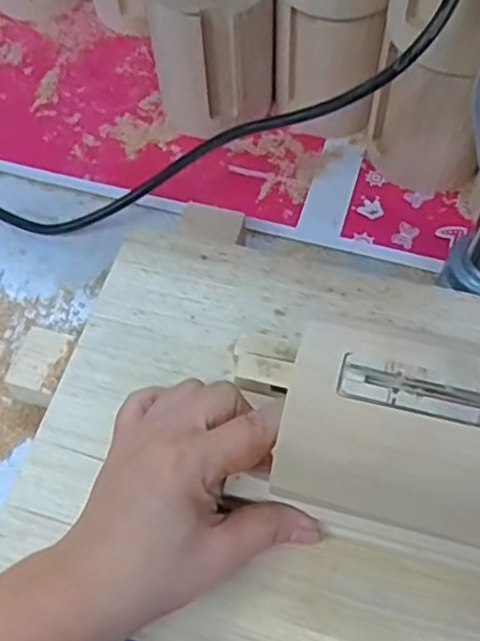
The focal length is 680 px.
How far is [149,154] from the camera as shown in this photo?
47.7 centimetres

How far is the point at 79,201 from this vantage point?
456 millimetres

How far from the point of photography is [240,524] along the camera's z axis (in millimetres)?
284

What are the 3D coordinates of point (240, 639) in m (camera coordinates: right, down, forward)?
(0.000, 0.136, 0.290)

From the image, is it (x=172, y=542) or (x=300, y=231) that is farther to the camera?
(x=300, y=231)

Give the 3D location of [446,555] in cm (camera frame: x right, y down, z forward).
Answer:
(9.1, 10.4, 29.9)

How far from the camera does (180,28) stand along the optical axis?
0.409m

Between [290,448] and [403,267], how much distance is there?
19.8 cm

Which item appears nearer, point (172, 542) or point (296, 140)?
point (172, 542)

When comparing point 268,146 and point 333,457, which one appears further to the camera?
point 268,146

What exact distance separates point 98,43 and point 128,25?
1.09 inches

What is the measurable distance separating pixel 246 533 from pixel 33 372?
152 mm

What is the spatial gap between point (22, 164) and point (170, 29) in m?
0.143

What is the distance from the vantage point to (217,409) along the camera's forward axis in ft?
0.972

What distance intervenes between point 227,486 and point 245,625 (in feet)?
0.194

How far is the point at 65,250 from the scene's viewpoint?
1.430ft

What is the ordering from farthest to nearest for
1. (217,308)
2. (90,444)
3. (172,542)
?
(217,308) → (90,444) → (172,542)

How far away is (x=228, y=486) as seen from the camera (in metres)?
0.311

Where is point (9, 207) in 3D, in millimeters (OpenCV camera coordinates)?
(-154, -75, 456)

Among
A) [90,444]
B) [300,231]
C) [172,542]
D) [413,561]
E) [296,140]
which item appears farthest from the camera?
[296,140]

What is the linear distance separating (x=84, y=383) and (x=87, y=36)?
322mm

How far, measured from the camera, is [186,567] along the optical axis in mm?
264

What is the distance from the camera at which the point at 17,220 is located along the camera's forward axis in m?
0.450
